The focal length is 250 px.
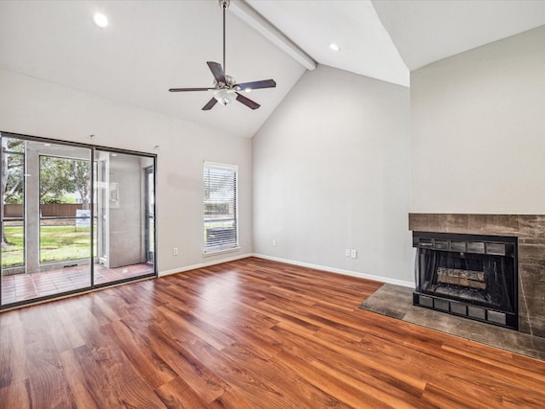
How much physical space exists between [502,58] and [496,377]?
118 inches

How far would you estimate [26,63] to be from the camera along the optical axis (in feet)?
9.88

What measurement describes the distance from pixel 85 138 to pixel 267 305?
3629mm

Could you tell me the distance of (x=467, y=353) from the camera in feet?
7.24

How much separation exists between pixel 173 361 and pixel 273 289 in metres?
1.94

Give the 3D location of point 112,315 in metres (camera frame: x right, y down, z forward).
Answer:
(-1.91, 1.32, 2.87)

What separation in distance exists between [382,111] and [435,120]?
1127 mm

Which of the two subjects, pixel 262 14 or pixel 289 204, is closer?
pixel 262 14

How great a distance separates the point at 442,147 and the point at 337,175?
1782 mm

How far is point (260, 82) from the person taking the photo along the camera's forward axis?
8.77 feet

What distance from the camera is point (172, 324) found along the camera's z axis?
8.75 feet

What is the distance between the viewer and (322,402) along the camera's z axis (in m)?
1.64

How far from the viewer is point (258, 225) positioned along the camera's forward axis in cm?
608

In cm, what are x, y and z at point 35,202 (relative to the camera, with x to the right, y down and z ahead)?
(-344, -3, 345)

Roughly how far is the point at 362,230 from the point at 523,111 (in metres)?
2.42

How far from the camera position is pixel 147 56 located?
3517 millimetres

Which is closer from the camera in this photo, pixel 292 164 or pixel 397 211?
pixel 397 211

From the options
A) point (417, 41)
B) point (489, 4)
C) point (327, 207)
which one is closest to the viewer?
point (489, 4)

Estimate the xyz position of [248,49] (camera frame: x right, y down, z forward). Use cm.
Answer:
(-40, -252, 402)

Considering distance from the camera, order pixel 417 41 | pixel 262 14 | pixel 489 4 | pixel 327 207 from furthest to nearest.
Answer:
pixel 327 207
pixel 262 14
pixel 417 41
pixel 489 4

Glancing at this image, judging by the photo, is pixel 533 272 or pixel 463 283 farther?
pixel 463 283

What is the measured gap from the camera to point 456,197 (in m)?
2.99

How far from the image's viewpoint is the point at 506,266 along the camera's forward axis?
271cm
